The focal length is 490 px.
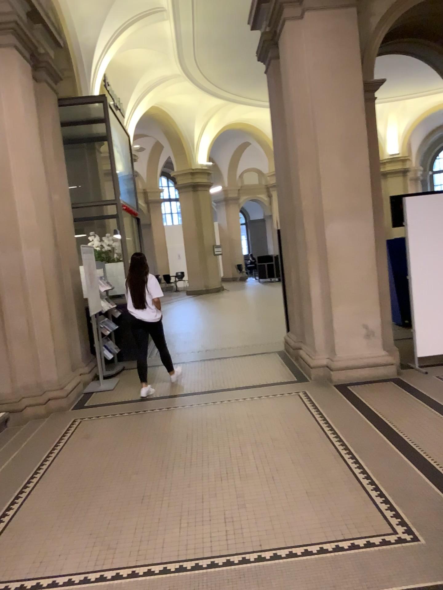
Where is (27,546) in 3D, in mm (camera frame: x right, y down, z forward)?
(-1106, 1439, 2805)

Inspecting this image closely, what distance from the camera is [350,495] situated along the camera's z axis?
298 cm

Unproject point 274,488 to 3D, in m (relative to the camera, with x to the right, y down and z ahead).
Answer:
(0.33, 1.25, 3.16)

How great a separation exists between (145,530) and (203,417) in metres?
1.81

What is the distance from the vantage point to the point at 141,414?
16.0 ft

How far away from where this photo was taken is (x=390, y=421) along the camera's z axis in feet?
13.3

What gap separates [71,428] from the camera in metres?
4.71

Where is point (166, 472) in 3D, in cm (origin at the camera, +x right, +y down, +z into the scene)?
(-41, 129, 356)

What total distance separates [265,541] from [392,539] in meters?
0.65

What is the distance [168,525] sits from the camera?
2869 mm

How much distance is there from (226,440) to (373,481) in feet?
4.29

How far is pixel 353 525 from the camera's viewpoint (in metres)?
2.68

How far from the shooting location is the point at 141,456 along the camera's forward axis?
390 centimetres

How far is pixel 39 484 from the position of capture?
11.8ft

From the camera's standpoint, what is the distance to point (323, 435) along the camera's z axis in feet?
12.9
